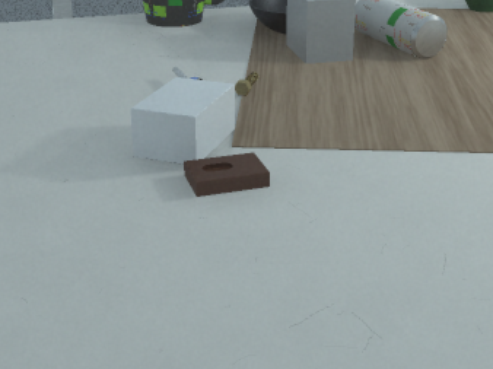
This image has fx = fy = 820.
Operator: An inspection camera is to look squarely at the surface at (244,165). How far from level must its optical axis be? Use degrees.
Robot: 90
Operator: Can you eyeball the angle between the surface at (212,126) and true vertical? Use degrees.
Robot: 0
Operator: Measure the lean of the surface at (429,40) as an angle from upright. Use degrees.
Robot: 0
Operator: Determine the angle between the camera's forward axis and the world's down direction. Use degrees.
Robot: 64
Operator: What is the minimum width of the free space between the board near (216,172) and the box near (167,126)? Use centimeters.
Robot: 1.0
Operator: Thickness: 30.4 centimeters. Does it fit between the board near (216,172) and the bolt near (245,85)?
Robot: nope
